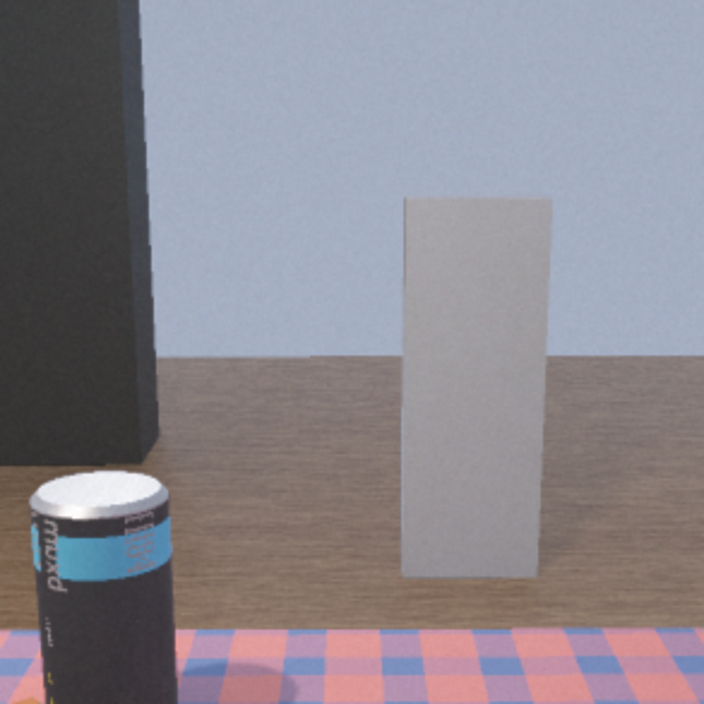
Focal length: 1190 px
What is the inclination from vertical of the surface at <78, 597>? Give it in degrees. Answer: 0°
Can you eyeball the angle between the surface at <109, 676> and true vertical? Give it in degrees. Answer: 0°
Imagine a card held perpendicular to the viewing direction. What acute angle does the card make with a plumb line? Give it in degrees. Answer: 10°
